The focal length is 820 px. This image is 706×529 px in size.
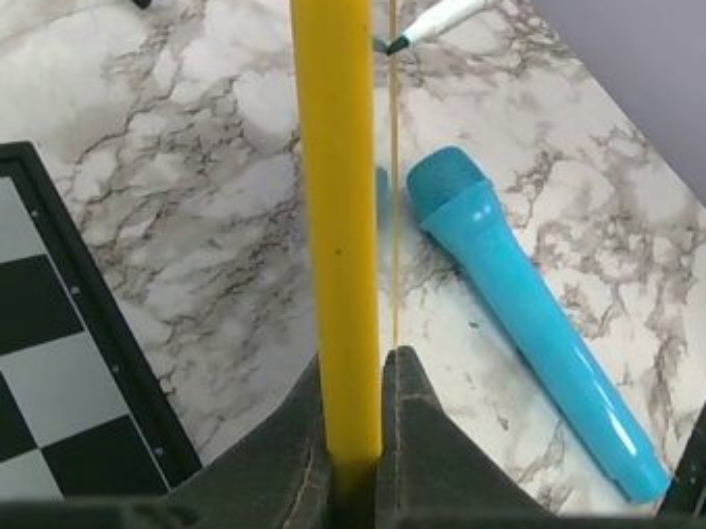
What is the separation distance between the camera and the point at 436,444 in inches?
3.76

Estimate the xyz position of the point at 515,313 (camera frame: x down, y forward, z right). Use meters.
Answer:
(0.028, 0.466, 0.094)

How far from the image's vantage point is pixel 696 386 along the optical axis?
57.5 cm

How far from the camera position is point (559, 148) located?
0.645 meters

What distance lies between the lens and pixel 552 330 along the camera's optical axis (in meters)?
0.463

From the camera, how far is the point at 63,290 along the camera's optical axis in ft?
1.052

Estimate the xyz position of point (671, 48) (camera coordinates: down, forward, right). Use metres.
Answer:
(-0.204, 0.752, 0.302)

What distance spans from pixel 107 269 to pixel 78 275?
32 millimetres

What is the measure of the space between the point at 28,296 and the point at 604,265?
0.416 metres

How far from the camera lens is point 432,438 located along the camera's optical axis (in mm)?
98

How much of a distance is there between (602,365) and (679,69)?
1.220 feet

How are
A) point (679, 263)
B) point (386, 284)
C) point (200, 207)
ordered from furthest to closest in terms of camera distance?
point (679, 263) > point (386, 284) > point (200, 207)

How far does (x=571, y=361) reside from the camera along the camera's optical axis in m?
0.462

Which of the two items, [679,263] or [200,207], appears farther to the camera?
[679,263]

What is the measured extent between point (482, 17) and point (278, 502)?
2.175 ft

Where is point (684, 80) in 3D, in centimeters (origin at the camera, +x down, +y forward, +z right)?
(-17.6, 75.6, 31.6)

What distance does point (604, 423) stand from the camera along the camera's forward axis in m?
0.458

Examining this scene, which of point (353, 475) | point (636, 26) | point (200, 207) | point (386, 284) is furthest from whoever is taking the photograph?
point (636, 26)

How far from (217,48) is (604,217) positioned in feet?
1.073

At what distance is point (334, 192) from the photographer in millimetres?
76

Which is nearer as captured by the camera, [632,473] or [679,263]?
[632,473]

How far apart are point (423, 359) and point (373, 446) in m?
0.346

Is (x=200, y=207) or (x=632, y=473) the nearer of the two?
(x=200, y=207)
